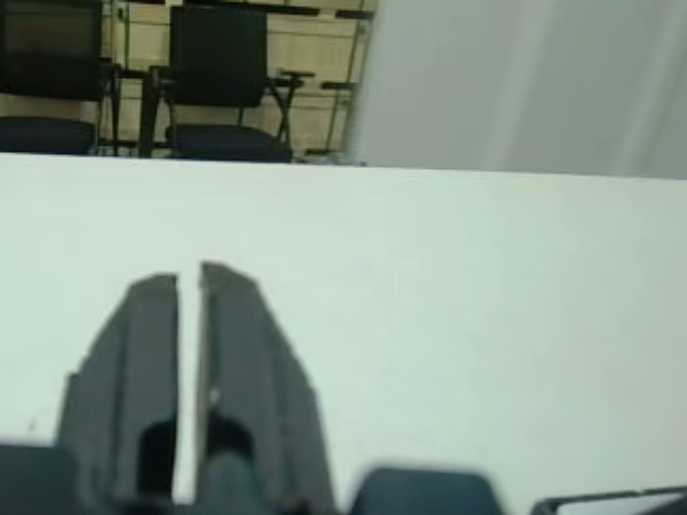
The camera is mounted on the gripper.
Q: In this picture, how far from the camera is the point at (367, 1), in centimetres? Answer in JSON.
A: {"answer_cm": 299.0}
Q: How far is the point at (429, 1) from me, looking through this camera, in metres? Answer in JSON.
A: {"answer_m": 2.910}
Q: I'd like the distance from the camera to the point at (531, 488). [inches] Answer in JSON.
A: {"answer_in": 9.9}
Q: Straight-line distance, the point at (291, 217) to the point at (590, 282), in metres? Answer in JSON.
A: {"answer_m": 0.217}
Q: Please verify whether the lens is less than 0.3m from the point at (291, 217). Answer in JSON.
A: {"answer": false}
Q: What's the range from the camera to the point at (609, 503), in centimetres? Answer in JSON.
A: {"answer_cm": 21.8}
